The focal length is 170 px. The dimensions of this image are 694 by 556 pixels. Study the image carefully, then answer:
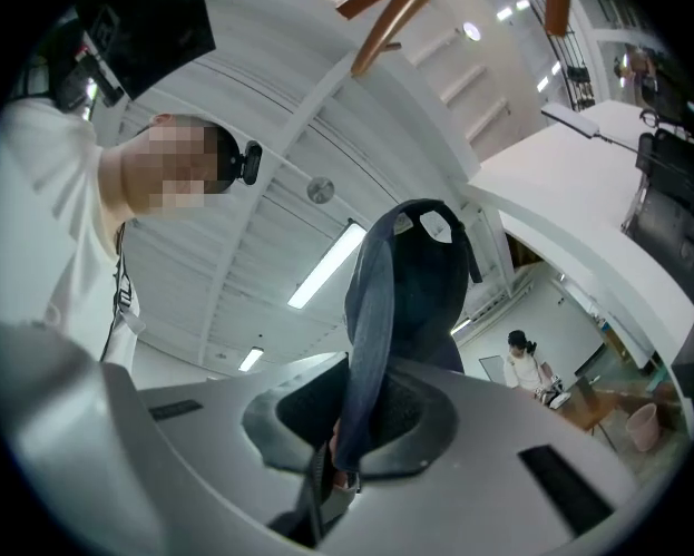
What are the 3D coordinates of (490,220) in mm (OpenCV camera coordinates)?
(1790, -707, 1632)

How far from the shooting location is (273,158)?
3.674ft

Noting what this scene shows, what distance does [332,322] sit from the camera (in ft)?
9.500

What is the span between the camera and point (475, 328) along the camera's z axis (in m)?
3.723

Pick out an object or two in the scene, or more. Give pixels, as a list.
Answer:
- cap (419, 283)

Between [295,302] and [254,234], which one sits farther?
[295,302]

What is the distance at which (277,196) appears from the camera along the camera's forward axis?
1.456m

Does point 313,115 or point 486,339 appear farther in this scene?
point 486,339

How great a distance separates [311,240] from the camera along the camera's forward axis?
1814mm

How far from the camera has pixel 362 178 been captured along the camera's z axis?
1467 millimetres

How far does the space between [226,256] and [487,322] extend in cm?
544.0

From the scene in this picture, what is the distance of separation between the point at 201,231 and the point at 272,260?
2.979ft

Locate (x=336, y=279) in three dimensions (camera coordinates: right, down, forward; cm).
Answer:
(-13.5, 1.5, 224.6)

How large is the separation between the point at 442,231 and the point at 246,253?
244.8 cm

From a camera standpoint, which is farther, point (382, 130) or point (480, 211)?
point (480, 211)

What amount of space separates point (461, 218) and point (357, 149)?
1497 mm

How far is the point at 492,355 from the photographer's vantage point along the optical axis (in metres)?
3.183

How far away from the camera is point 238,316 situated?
8.107 ft
